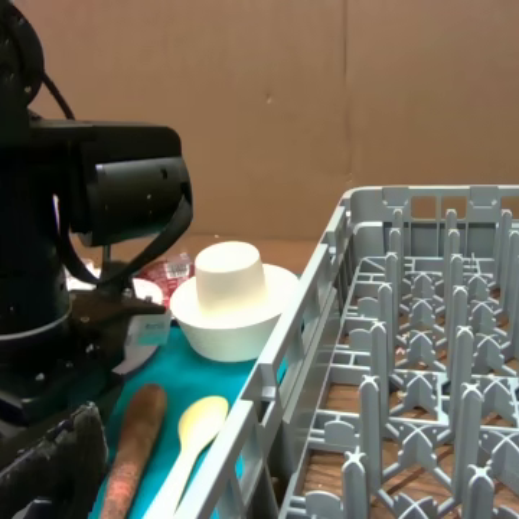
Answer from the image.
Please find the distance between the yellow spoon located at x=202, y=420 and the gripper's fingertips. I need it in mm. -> About 282 millimetres.
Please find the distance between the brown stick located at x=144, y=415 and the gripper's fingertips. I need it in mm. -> About 283 millimetres.
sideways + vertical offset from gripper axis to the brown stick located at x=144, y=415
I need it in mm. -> 130 millimetres left, then 171 millimetres down.
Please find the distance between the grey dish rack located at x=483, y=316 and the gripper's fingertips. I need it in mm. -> About 355 millimetres.
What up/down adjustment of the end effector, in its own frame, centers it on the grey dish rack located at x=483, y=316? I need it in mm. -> 151 millimetres down.
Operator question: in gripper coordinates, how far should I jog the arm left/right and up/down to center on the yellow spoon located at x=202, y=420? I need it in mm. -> 92 millimetres left, then 183 millimetres down.
